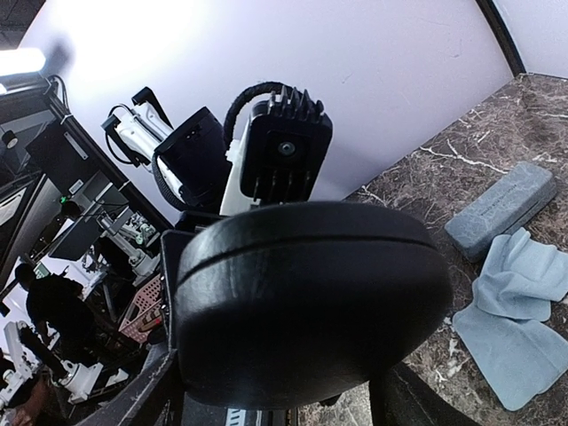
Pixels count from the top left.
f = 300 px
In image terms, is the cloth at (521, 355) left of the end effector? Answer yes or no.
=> No.
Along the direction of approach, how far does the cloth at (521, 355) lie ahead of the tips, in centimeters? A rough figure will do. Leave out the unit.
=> 6
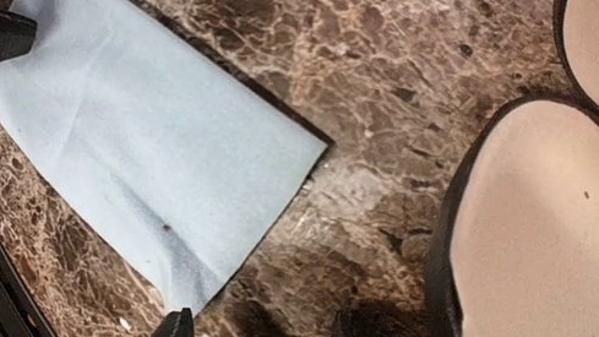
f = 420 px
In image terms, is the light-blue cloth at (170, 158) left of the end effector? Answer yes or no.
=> Yes.
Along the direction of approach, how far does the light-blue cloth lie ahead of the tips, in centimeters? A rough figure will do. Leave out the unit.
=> 4
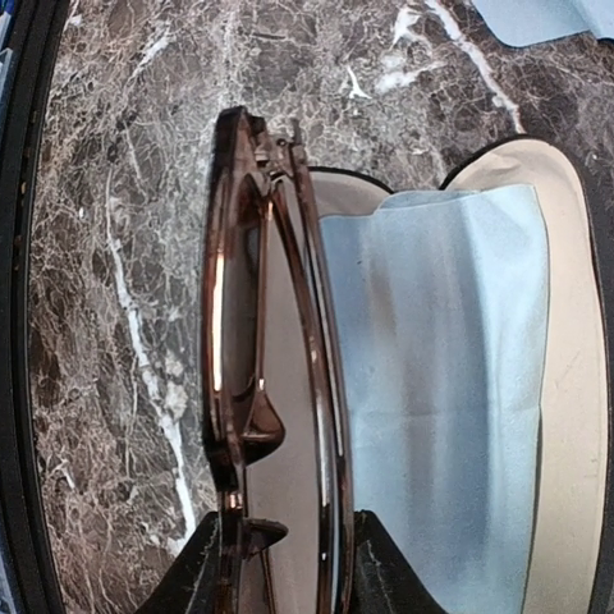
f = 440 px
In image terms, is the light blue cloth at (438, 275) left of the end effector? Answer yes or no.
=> No.
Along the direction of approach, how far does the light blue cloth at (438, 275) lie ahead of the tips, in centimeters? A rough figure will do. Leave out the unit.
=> 5
